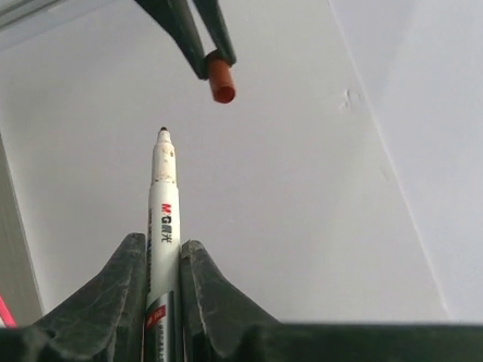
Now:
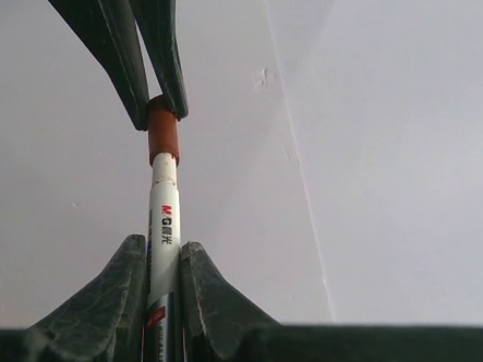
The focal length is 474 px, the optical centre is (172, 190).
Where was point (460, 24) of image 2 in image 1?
out of view
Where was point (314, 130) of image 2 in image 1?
[409, 144]
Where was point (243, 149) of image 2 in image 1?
[334, 173]
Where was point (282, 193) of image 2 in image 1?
[382, 213]
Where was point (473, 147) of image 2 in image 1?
out of view
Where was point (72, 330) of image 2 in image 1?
on the gripper
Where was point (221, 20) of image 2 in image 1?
[296, 50]
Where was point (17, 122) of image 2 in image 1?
[115, 172]
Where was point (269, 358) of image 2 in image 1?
on the gripper
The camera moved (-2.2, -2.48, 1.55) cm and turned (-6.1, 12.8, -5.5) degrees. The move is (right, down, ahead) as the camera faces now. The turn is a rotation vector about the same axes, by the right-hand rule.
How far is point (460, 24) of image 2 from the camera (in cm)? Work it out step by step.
In image 1: out of view, so can't triangulate
Estimated depth ~ 70.3 cm
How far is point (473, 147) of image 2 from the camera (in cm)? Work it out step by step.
In image 1: out of view, so can't triangulate
Estimated depth ~ 70.1 cm
